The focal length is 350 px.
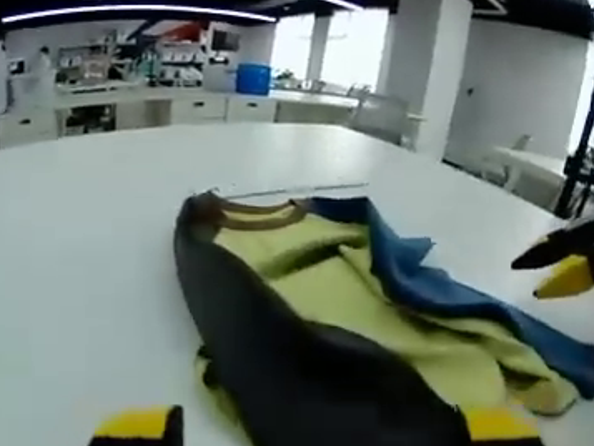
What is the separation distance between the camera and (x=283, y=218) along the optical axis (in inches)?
16.05

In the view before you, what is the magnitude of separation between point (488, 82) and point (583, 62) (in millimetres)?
1583

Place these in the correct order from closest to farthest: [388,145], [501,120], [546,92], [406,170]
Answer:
[406,170] < [388,145] < [546,92] < [501,120]

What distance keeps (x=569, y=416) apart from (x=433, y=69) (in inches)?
181.04

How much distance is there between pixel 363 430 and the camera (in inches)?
5.81

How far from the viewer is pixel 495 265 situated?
1.257 feet

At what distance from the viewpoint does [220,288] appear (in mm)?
228

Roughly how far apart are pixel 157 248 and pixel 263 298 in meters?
0.159

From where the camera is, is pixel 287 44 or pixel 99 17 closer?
pixel 99 17

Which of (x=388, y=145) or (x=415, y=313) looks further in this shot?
(x=388, y=145)

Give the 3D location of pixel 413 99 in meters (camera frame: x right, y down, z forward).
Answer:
(1.491, -1.654, 4.230)

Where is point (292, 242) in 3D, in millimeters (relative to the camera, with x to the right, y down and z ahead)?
(-5, 19, 361)

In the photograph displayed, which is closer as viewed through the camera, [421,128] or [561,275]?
[561,275]

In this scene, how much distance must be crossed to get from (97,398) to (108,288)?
0.114m

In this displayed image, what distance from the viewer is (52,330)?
0.202 meters

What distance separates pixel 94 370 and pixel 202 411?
0.078m

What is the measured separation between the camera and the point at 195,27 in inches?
231.23

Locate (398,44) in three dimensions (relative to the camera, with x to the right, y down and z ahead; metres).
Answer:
(1.359, -2.522, 4.294)

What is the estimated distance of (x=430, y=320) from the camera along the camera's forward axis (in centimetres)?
24.5

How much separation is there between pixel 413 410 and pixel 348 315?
0.105 m

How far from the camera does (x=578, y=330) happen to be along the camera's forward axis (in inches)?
10.58

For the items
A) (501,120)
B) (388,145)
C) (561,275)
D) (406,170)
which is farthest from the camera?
(501,120)

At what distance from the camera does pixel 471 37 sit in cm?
451.8
